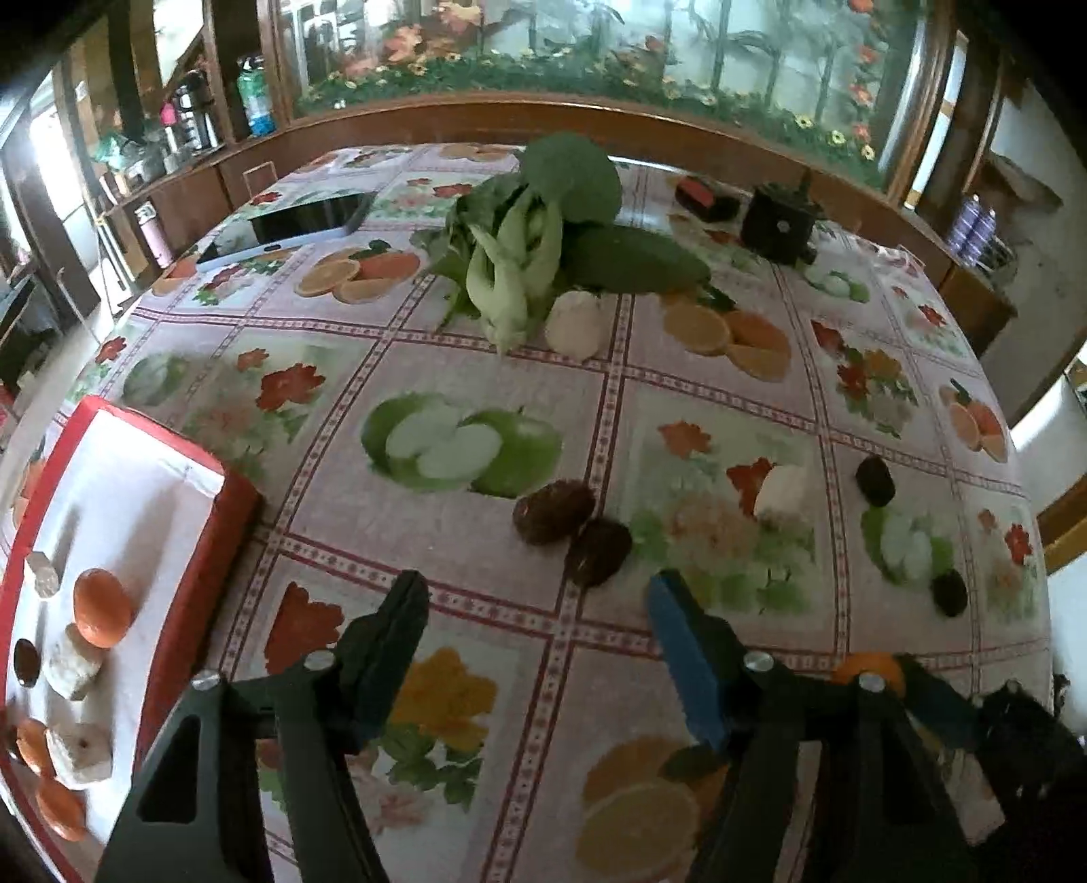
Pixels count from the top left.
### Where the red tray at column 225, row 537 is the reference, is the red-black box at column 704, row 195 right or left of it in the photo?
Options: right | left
right

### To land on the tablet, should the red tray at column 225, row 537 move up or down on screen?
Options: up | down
up

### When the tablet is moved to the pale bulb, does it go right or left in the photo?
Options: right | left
right

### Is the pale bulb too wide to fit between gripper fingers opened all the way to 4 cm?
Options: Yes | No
No

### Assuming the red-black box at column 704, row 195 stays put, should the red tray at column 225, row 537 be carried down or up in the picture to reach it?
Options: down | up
up

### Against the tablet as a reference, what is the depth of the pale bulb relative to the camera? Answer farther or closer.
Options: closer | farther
closer

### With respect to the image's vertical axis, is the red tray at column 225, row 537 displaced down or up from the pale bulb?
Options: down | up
down

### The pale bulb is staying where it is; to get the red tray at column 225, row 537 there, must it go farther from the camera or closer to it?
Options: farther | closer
farther

